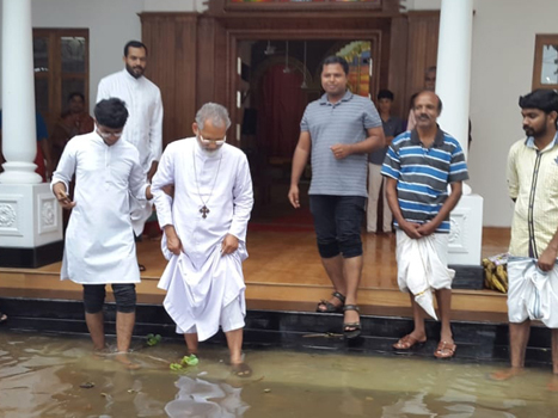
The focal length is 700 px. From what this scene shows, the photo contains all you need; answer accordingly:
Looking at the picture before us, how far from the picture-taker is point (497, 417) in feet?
11.7

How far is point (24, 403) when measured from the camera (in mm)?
3701

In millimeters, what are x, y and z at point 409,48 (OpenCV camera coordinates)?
(1426, -1760, 7705)

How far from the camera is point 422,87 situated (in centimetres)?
772

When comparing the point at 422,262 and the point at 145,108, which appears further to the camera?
the point at 145,108

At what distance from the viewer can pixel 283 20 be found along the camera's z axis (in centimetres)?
801

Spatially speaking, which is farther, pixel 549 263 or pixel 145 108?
pixel 145 108

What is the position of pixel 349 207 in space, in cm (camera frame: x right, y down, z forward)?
(47, -1, 469)

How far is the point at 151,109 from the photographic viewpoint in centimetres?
587

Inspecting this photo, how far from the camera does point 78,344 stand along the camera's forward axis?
490cm

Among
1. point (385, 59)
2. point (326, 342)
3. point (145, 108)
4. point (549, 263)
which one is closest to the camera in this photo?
point (549, 263)

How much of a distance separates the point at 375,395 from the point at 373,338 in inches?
37.5

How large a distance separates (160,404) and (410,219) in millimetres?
1915

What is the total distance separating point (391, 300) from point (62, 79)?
5.33 m

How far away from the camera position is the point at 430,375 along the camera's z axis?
427 cm

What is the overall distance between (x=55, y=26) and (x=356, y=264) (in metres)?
5.44

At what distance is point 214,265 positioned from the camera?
170 inches

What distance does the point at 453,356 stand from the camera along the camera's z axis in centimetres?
462

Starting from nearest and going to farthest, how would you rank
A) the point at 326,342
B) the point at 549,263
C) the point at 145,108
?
the point at 549,263, the point at 326,342, the point at 145,108

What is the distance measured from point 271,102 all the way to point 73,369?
35.7 feet

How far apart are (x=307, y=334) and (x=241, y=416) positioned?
56.2 inches

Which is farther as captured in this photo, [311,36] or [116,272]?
[311,36]

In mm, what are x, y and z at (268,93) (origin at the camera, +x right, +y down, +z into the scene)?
(-221, -2372, 14460)
